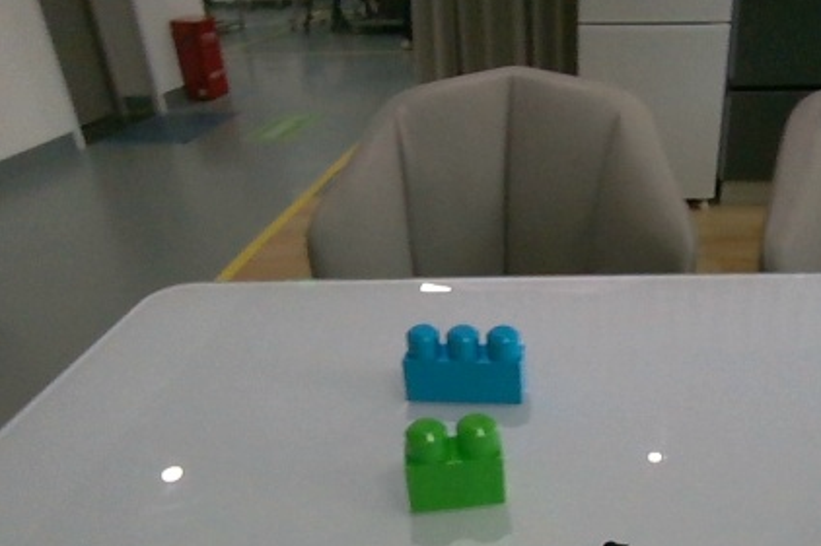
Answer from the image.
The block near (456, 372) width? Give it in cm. I'd say 6.1 cm.
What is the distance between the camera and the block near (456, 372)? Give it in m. I'd say 0.614 m.
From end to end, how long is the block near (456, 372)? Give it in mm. Around 94 mm long.
